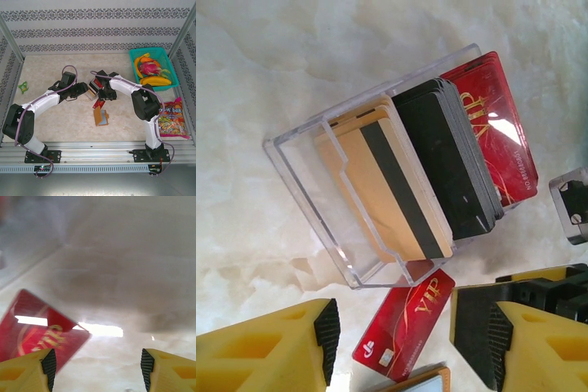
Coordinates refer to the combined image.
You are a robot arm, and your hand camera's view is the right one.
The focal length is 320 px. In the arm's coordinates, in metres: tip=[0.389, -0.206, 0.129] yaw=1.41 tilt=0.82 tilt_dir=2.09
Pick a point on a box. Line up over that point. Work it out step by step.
Box: pixel (320, 163)
Spot straight below the gripper: (286, 261)
Error right in the image ≈ 0.019 m
Error up in the image ≈ 0.058 m
Image right, in the arm's axes = (cos(yaw), sin(yaw)) = (cos(1.41), sin(1.41)) = (0.160, 0.987)
Image up, in the arm's axes = (-sin(yaw), cos(yaw)) = (-0.987, 0.160)
Move = error right · image right + error up · image up = 0.019 · (0.160, 0.987) + 0.058 · (-0.987, 0.160) = (-0.054, 0.028) m
Target = tip + move = (0.389, -0.206) + (-0.054, 0.028) = (0.335, -0.178) m
Distance to move = √((-0.054)² + 0.028²) = 0.061 m
Lined up before moving (within 0.02 m)? 0.061 ≥ 0.02, so no
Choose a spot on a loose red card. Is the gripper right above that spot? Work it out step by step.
Loose red card: pixel (405, 331)
Spot straight below the gripper: (286, 261)
Error right in the image ≈ 0.085 m
Error up in the image ≈ -0.058 m
Image right, in the arm's axes = (cos(yaw), sin(yaw)) = (cos(1.41), sin(1.41)) = (0.160, 0.987)
Image up, in the arm's axes = (-sin(yaw), cos(yaw)) = (-0.987, 0.160)
Move = error right · image right + error up · image up = 0.085 · (0.160, 0.987) + (-0.058) · (-0.987, 0.160) = (0.071, 0.075) m
Target = tip + move = (0.389, -0.206) + (0.071, 0.075) = (0.460, -0.131) m
Distance to move = √(0.071² + 0.075²) = 0.103 m
Lined up (within 0.02 m)? 0.103 ≥ 0.02, so no
